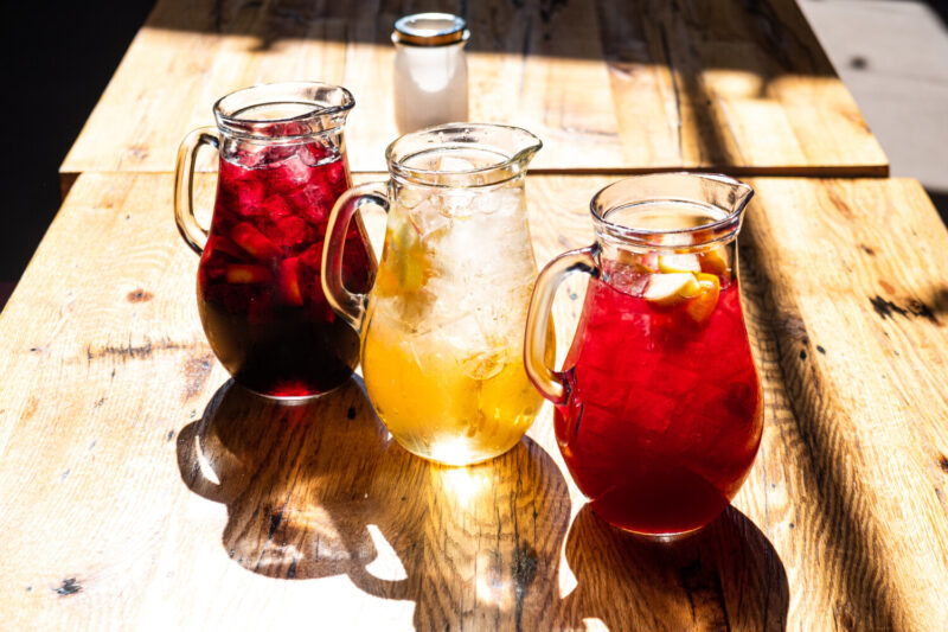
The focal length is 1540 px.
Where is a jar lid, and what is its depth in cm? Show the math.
Position in the image: (430, 30)
Edges: (392, 33), (469, 31)
Size in the image = √((469 − 392)² + (33 − 31)²) = 77 px
Actual size ≈ 7.5 cm
Depth = focal length × actual size ÷ size in the image = 1540 × 7.5 ÷ 77 = 150.0 cm
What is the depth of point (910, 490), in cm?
100.4
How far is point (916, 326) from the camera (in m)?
1.192
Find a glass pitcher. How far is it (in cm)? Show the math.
Position in the image: (657, 355)
Edges: (653, 532), (660, 177)
Size in the image = √((660 − 653)² + (532 − 177)²) = 355 px
Actual size ≈ 21.2 cm
Depth = focal length × actual size ÷ size in the image = 1540 × 21.2 ÷ 355 = 92.0 cm
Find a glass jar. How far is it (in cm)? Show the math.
Position in the image: (429, 70)
Edges: (426, 126), (433, 13)
Size in the image = √((433 − 426)² + (126 − 13)²) = 113 px
Actual size ≈ 11.1 cm
Depth = focal length × actual size ÷ size in the image = 1540 × 11.1 ÷ 113 = 151.3 cm
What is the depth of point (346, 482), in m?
1.023
